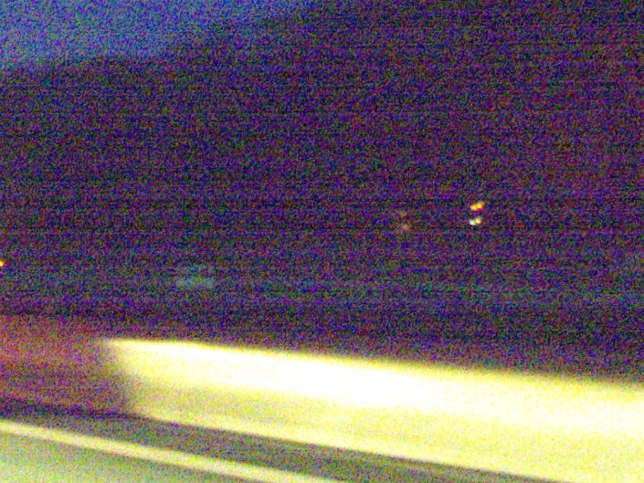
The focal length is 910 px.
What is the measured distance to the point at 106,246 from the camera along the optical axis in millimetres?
40947

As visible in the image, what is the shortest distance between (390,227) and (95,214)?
14808 mm

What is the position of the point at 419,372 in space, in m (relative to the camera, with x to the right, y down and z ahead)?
(0.69, 0.94, 6.98)

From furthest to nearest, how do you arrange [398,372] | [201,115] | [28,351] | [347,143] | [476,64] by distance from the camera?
[201,115] → [347,143] → [476,64] → [28,351] → [398,372]

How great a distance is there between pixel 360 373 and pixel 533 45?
87.5ft

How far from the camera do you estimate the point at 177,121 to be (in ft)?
132

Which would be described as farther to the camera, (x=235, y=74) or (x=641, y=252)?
(x=235, y=74)

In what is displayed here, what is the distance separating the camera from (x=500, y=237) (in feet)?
103

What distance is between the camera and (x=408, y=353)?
23.1 feet

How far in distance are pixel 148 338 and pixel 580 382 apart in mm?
3824

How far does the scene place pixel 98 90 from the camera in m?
40.3

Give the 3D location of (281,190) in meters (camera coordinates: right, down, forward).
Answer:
(-1.64, -1.92, 35.36)

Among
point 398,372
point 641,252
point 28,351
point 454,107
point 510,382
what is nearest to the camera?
point 510,382

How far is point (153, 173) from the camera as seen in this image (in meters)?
37.7

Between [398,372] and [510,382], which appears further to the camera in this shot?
[398,372]

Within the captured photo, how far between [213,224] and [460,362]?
32.4 m

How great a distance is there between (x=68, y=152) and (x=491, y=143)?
19196 mm

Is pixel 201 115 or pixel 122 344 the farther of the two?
pixel 201 115

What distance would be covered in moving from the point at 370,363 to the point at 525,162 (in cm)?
2476

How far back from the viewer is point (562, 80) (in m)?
32.1

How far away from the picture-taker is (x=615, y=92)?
35003 mm

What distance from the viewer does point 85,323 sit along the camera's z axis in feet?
28.8

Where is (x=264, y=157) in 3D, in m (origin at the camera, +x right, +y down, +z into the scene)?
(-2.43, -3.33, 37.47)
